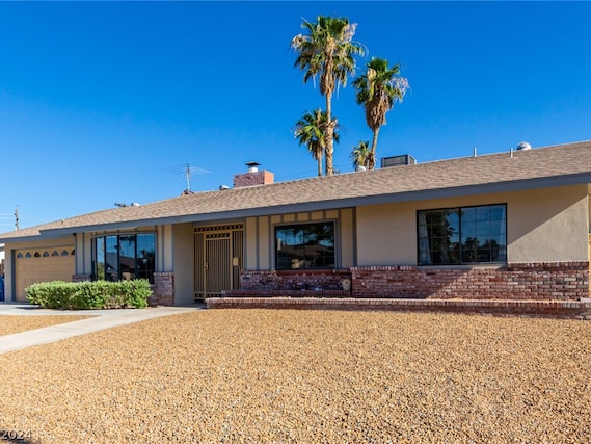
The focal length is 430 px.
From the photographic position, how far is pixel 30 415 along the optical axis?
14.4 feet

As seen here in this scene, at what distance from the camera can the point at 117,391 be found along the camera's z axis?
5.00 metres

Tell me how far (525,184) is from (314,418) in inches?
292

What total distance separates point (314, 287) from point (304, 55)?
44.9 ft

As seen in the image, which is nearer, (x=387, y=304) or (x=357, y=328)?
(x=357, y=328)

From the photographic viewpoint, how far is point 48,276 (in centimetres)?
1838

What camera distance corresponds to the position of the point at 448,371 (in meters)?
5.13

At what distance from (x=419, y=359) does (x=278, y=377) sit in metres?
1.92

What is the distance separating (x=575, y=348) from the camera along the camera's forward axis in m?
5.97

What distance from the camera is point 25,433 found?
397 cm

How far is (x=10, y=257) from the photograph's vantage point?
19295 mm

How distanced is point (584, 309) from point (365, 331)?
13.6ft

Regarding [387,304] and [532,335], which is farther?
[387,304]

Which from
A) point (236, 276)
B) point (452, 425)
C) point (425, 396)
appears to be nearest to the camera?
point (452, 425)

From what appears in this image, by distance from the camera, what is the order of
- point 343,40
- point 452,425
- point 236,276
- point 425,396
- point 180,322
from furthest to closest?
point 343,40, point 236,276, point 180,322, point 425,396, point 452,425

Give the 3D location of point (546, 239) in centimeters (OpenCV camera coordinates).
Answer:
(554, 39, 946)

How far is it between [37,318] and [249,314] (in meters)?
5.90

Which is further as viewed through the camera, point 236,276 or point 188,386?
point 236,276

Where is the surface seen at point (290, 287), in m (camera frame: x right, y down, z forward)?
(-0.15, 1.94, 12.80)

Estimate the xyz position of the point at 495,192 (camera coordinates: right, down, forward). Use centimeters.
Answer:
(447, -65, 958)

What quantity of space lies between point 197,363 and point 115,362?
4.29 feet

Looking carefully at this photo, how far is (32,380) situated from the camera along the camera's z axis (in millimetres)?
5674

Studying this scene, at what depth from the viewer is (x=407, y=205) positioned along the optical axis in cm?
1100
